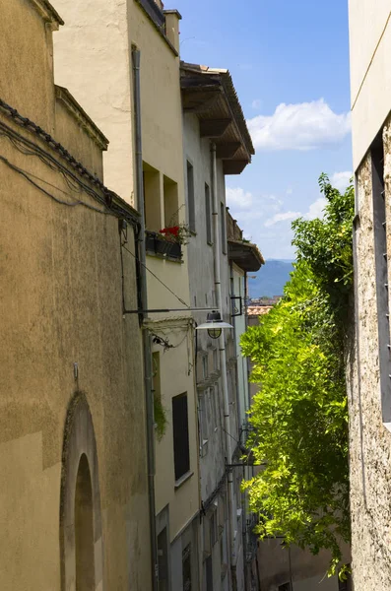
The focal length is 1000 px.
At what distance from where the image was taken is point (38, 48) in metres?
7.50

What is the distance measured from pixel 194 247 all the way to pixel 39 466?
11.3 metres

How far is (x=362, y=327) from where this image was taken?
29.9 feet

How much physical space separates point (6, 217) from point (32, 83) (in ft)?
5.00

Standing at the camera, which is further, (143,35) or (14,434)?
(143,35)

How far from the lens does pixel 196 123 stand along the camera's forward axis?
61.1 feet

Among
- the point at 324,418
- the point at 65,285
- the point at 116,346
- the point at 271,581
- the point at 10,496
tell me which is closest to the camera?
the point at 10,496

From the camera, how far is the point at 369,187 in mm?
8602

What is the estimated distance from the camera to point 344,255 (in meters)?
10.7

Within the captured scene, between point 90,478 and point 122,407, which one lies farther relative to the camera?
point 122,407

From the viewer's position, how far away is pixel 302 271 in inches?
556

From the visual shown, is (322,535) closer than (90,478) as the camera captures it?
No

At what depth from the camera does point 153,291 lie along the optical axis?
44.2 feet

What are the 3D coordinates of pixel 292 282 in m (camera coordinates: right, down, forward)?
(1.41, -0.19, 14.60)

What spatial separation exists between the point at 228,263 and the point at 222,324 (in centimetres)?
1250

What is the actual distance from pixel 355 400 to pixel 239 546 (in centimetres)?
1429

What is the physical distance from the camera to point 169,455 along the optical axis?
46.8ft

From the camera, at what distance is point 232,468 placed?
22562 millimetres

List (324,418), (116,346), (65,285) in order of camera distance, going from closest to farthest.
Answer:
(65,285) < (116,346) < (324,418)

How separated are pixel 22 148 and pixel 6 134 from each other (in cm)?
44

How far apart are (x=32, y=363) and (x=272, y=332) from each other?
8.27 m

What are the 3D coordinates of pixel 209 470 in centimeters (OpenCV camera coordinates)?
(26, 324, 1848)

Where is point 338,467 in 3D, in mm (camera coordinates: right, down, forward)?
(1904, 2291, 13281)
